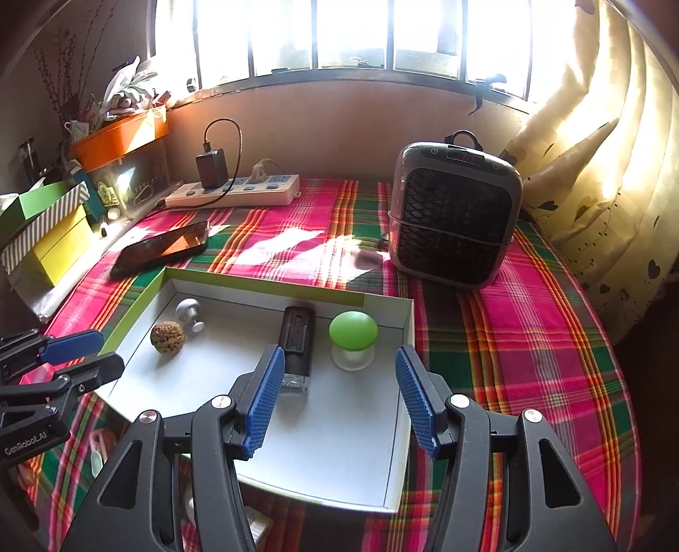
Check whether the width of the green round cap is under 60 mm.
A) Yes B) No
A) Yes

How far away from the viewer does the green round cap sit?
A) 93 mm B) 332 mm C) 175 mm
C) 175 mm

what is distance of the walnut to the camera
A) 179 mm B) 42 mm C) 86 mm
A) 179 mm

